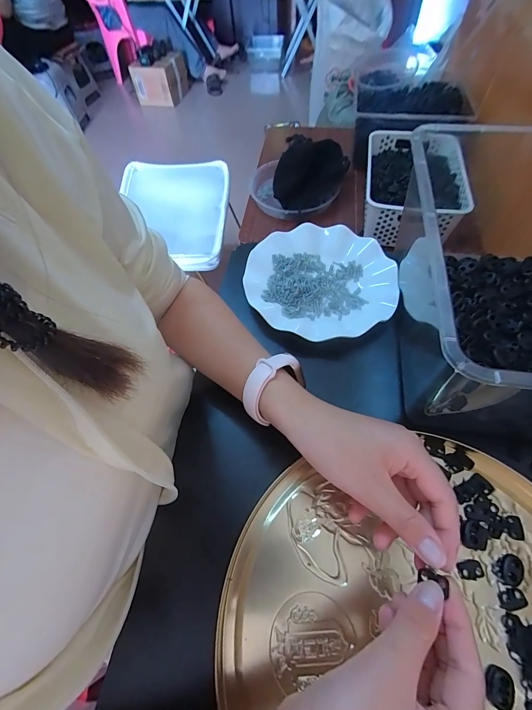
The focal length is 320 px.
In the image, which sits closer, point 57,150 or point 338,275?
point 57,150

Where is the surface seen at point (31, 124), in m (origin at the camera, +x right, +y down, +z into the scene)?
(-0.114, -0.113, 0.155)

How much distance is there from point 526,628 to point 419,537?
0.13 meters

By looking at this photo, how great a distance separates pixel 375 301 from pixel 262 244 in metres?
0.17

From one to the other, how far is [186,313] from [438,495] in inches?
9.79

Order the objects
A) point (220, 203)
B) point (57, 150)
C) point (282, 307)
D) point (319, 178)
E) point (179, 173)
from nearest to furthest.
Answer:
point (57, 150)
point (282, 307)
point (319, 178)
point (220, 203)
point (179, 173)

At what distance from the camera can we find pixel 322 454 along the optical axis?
22.1 cm

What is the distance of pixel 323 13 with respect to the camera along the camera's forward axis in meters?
1.24

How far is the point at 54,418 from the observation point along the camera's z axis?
0.492ft

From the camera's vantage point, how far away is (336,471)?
21.7 centimetres

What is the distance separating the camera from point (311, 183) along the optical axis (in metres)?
0.82

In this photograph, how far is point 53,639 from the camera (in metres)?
0.17

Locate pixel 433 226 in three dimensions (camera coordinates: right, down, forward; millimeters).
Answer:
(140, -107, 264)

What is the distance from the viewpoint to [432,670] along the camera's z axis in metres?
0.19

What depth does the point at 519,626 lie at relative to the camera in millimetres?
233

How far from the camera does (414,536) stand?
199 mm

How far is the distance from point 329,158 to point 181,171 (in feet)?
2.60

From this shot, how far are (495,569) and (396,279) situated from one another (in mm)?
295

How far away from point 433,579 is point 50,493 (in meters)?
0.22

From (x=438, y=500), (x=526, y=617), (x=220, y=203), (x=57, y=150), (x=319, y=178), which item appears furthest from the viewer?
(x=220, y=203)

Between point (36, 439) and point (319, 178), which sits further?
point (319, 178)

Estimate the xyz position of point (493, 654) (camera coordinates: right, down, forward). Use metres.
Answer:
(0.162, 0.213, 0.226)

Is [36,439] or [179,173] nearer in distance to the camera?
[36,439]
